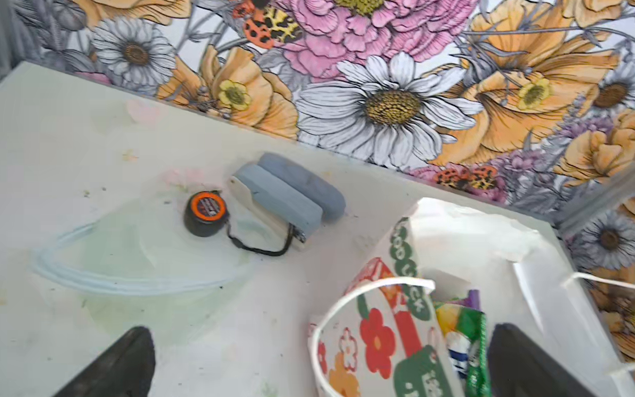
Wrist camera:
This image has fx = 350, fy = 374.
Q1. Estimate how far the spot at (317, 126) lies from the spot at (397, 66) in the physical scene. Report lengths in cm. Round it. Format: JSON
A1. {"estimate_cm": 19}

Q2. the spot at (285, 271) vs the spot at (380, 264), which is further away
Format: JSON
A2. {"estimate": "spot at (285, 271)"}

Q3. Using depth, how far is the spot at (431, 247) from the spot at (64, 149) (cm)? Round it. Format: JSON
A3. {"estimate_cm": 49}

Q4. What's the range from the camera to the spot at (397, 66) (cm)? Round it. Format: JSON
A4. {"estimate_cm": 56}

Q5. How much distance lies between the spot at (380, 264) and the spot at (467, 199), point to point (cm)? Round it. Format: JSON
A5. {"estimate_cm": 55}

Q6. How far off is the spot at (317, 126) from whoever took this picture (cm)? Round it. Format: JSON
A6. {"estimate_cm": 67}

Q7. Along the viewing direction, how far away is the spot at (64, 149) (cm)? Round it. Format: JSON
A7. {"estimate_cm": 49}

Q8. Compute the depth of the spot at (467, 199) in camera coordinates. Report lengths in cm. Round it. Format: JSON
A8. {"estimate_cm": 77}

